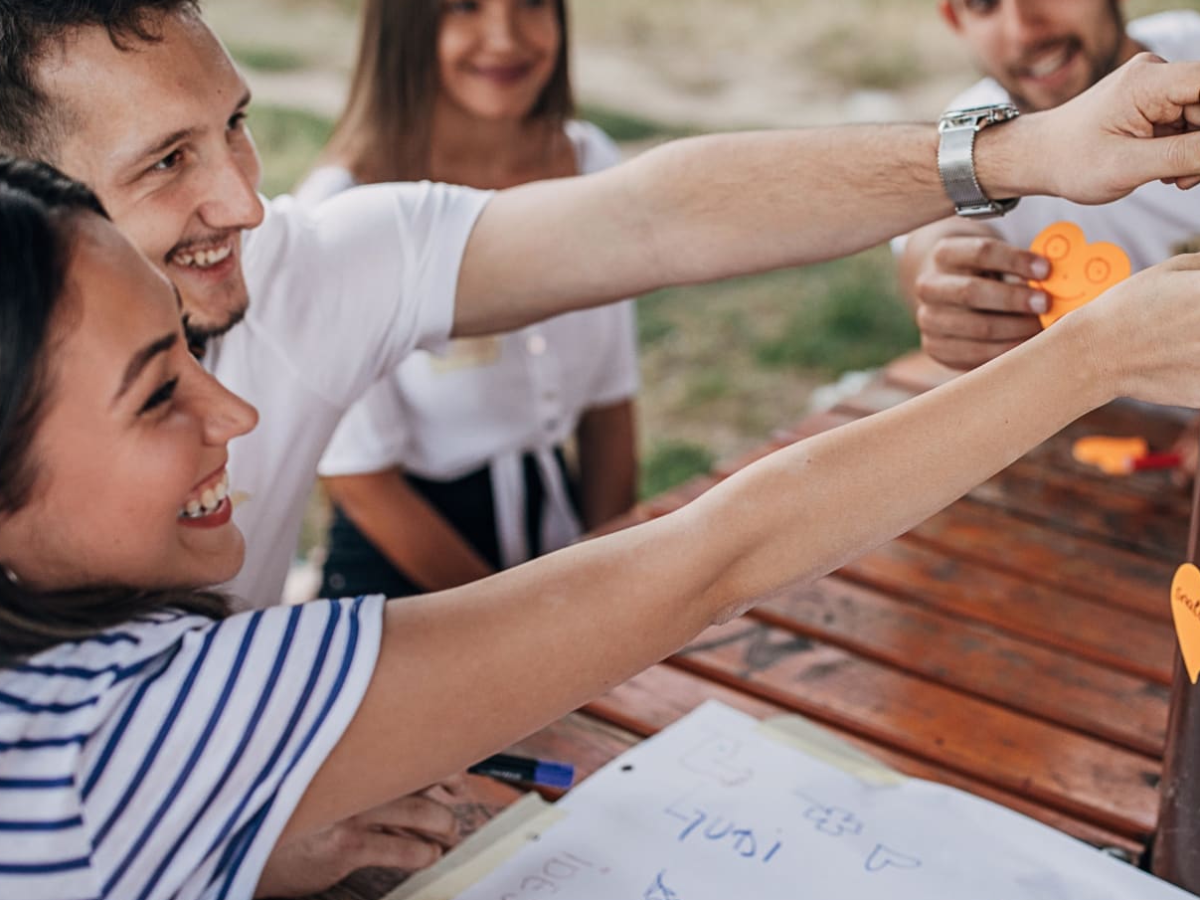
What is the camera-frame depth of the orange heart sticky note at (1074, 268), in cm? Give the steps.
Edges: (1039, 316), (1129, 260)
Actual size parallel to the image plane ≈ 8.8 cm
Apparent size = √((1129 − 1039)² + (316 − 260)²) = 106 px
Focal length ≈ 1490 px
Depth = focal length × actual size ÷ apparent size = 1490 × 8.8 ÷ 106 = 123.7 cm
